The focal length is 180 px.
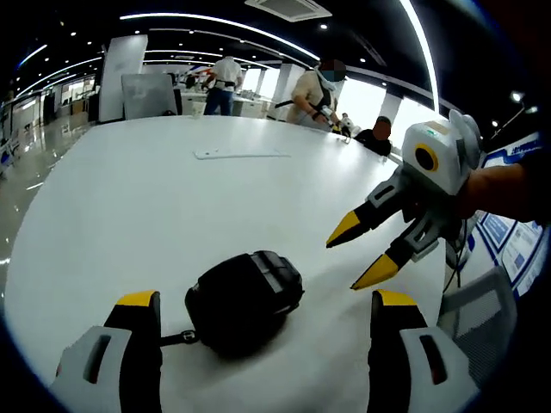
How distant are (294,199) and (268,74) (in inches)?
268.86

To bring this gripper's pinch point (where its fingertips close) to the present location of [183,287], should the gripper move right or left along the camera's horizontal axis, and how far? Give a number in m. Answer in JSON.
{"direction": "left", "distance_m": 0.095}

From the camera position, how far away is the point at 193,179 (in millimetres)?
330

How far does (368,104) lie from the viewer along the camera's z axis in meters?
4.216

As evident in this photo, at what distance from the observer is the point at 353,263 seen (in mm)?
253

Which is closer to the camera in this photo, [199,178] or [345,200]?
[199,178]

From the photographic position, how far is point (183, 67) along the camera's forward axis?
4191 millimetres

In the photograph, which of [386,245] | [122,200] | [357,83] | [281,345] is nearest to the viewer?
[281,345]

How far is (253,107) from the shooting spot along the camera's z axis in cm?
342.7

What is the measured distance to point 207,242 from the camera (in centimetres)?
22.1

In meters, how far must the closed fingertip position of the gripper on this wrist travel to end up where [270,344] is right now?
0.075

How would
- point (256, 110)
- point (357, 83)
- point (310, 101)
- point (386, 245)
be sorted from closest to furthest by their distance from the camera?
point (386, 245) → point (310, 101) → point (256, 110) → point (357, 83)

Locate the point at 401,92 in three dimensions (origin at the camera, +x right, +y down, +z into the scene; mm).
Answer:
(3640, -3257, 3300)

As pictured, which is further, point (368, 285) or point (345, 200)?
point (345, 200)

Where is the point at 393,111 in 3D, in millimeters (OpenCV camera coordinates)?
(3427, -2750, 3727)

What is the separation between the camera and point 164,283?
0.157 m

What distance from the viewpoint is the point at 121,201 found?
8.87 inches

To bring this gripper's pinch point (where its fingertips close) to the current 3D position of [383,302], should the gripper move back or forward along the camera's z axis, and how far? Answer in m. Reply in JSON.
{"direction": "back", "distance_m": 0.035}

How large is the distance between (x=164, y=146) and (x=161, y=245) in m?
0.365

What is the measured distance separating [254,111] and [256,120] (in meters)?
2.905

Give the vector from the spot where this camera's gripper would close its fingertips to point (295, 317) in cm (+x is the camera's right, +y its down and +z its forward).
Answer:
(2.3, 5.8, 5.3)

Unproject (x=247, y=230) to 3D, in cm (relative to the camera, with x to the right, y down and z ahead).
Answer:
(-3.4, 3.0, 25.9)

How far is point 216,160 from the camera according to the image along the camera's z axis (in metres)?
0.424

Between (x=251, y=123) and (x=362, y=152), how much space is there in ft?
2.734

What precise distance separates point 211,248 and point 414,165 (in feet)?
0.805

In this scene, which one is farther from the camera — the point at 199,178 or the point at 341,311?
the point at 199,178

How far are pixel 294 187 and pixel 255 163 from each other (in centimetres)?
12.7
